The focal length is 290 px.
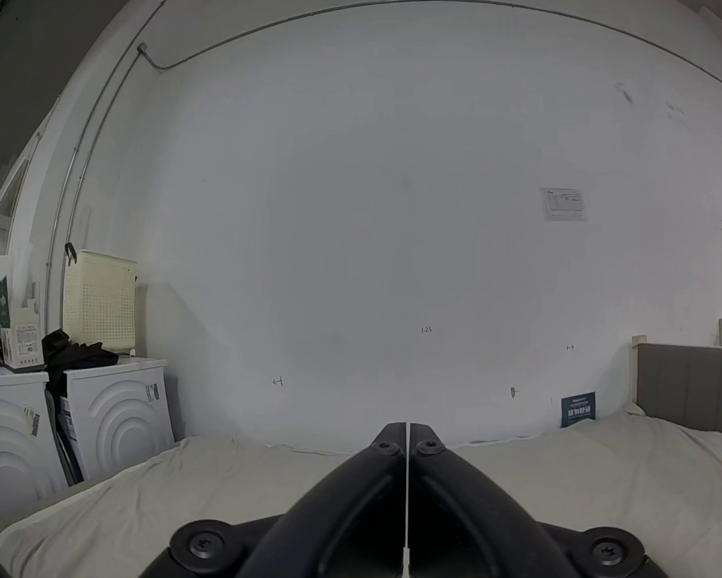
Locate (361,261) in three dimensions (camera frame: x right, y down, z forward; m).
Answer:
(-0.001, -0.112, 1.208)

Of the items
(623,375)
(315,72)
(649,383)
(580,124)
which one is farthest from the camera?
(315,72)

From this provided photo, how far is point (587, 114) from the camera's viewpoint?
1077 millimetres

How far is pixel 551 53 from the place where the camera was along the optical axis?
45.57 inches

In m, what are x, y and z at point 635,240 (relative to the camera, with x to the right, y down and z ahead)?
(1.297, -0.252, 0.965)

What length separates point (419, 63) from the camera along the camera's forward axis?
1.290 meters

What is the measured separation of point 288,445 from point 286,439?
0.114 metres

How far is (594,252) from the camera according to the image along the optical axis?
1011 millimetres

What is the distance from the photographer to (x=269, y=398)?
3.985ft

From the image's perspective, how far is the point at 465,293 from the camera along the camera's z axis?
1109mm

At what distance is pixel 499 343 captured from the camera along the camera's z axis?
1.058 metres

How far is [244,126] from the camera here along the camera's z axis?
1438 mm

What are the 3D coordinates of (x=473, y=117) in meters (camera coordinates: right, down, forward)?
(0.513, -0.844, 1.193)

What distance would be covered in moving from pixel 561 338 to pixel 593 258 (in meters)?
0.400

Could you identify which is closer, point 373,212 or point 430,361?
point 430,361

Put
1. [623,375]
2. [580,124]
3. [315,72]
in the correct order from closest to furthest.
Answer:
1. [623,375]
2. [580,124]
3. [315,72]

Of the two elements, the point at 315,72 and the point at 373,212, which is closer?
the point at 373,212

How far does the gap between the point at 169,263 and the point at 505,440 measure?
1842mm

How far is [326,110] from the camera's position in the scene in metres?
1.344

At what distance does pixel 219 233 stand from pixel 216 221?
78mm

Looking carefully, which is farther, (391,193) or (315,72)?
(315,72)

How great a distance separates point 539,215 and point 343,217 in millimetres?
857

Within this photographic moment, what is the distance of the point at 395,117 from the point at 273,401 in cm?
143.1
